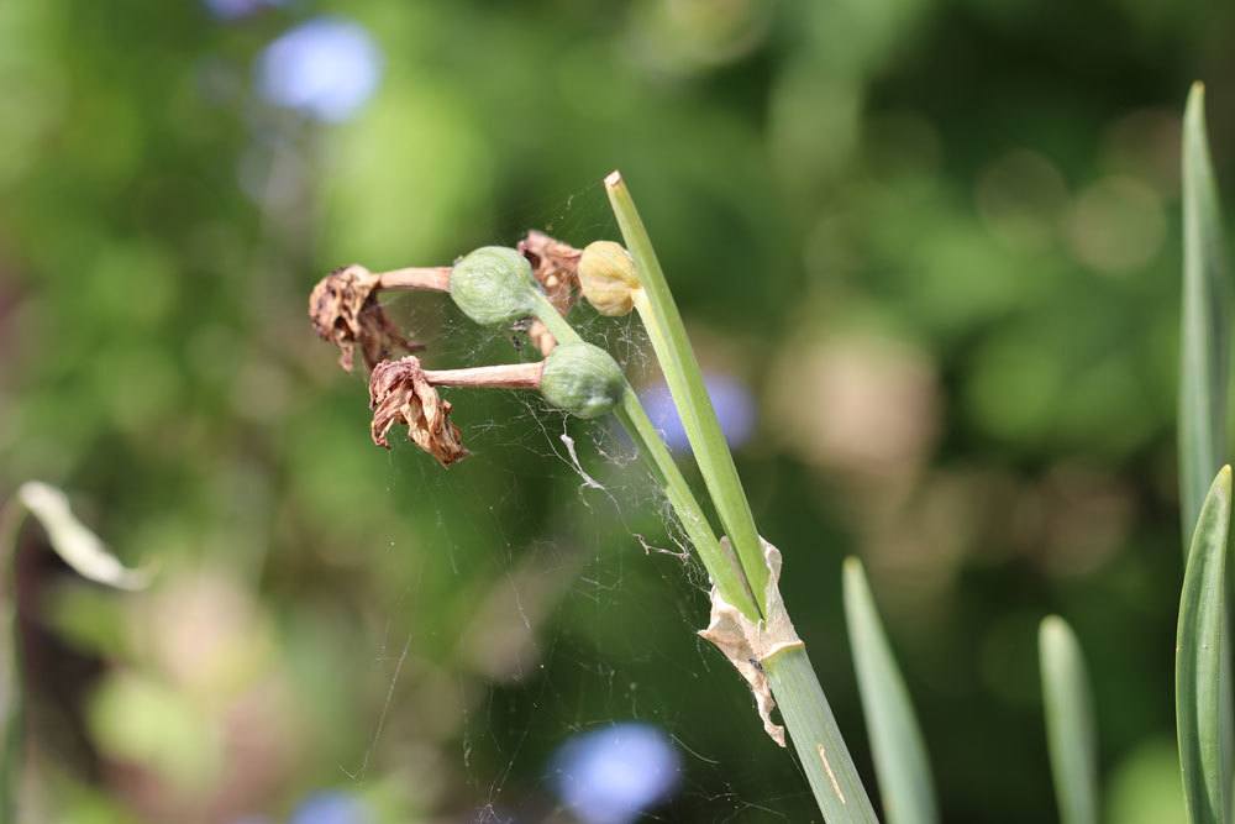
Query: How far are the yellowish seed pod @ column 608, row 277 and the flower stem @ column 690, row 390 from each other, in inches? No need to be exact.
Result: approx 1 in
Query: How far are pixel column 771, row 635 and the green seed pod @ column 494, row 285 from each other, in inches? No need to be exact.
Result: approx 2 in
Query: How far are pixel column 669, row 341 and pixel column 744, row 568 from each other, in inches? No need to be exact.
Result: approx 1 in
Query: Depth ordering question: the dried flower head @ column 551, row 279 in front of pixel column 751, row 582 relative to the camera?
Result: no
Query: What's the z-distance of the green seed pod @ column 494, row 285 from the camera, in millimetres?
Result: Close to 230 mm.
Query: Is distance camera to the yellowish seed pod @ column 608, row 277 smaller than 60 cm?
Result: yes
